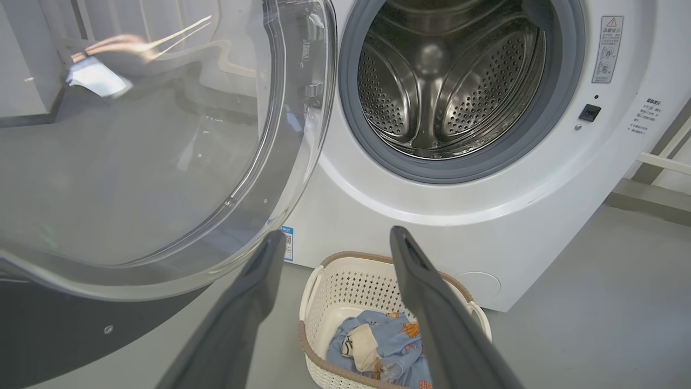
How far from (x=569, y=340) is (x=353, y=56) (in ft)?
2.292

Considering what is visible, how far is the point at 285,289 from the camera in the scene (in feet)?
1.832

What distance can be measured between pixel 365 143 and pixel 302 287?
0.339 meters

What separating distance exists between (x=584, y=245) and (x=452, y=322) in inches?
40.91

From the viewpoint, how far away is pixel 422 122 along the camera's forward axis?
0.673m

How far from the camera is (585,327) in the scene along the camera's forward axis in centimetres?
56.8

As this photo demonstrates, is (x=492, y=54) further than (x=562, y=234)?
Yes

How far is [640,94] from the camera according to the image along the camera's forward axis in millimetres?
302

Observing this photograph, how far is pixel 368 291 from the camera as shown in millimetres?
534

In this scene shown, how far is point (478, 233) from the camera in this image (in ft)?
1.501

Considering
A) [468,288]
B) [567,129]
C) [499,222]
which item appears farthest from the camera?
[468,288]

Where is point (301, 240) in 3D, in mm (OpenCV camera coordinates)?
(-89, 106, 543)

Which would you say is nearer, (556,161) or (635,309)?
(556,161)

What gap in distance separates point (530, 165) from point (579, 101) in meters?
0.102

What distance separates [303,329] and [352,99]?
0.332 m

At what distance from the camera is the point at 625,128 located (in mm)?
326

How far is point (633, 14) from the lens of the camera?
271mm

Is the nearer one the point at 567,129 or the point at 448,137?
the point at 567,129

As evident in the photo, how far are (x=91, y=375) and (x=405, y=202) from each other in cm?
57.2

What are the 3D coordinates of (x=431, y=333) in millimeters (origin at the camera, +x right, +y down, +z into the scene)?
(22, 38, 69)

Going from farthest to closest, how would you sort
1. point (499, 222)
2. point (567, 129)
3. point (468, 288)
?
point (468, 288) > point (499, 222) > point (567, 129)

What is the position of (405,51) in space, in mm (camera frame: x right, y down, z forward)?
(131, -301, 578)

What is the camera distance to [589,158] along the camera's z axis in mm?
357
